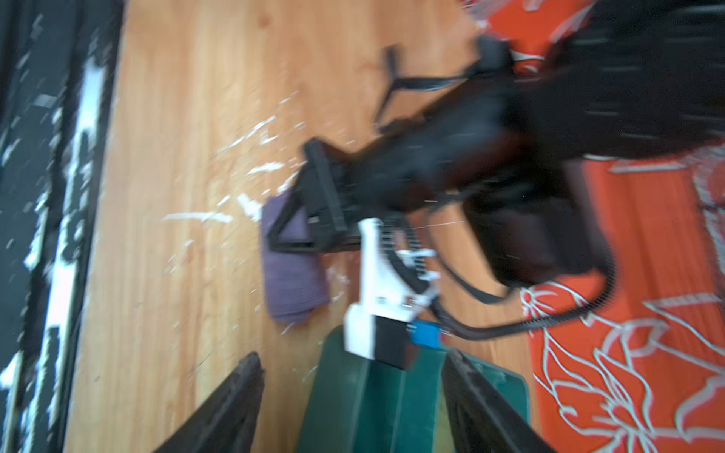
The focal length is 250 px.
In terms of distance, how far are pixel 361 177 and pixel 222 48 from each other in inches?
8.41

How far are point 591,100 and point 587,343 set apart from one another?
629mm

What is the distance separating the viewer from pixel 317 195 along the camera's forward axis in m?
0.16

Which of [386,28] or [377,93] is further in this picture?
[386,28]

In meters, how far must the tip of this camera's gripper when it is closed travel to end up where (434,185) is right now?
0.10

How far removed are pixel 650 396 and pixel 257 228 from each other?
702 millimetres

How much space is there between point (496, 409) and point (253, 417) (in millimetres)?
62

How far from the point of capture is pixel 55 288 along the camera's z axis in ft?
0.54

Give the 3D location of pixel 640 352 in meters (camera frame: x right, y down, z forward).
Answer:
(0.515, 0.223, 0.455)

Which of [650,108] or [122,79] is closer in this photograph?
[650,108]

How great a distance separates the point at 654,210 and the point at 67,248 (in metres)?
0.79

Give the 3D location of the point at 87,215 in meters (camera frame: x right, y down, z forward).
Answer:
(-0.189, -0.002, 0.180)

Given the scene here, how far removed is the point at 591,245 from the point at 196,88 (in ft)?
1.05

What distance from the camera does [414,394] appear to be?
284 millimetres

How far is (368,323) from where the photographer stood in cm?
16.9

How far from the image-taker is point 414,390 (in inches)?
11.25

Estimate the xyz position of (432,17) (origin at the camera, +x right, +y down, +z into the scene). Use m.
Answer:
(0.166, -0.402, 0.538)

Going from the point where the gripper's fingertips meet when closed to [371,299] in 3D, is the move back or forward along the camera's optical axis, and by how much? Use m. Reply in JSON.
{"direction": "forward", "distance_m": 0.072}

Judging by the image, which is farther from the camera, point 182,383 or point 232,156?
point 232,156

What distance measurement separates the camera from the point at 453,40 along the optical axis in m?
0.58

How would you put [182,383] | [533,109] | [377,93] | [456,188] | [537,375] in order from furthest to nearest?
[537,375] > [377,93] > [182,383] > [456,188] > [533,109]

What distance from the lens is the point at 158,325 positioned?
7.54 inches

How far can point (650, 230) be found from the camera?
1.499 ft

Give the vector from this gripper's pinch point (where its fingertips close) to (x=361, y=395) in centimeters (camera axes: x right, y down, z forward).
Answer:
(0.7, 7.4, 9.7)

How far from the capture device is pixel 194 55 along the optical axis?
23.9 cm

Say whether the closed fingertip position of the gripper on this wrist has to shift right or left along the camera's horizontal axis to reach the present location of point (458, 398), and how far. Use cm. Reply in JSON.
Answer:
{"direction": "right", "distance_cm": 3.0}

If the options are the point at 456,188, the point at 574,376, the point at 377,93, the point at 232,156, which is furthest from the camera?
the point at 574,376
